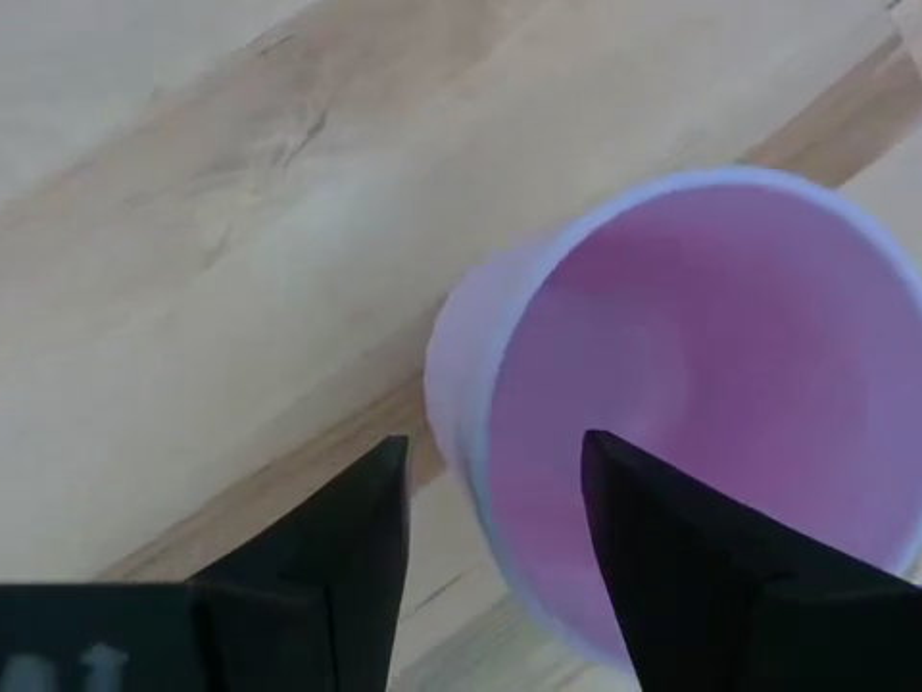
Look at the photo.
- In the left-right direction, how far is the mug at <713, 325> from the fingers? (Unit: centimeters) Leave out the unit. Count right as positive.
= 5.6
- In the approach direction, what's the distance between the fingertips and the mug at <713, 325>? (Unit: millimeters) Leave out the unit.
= 46
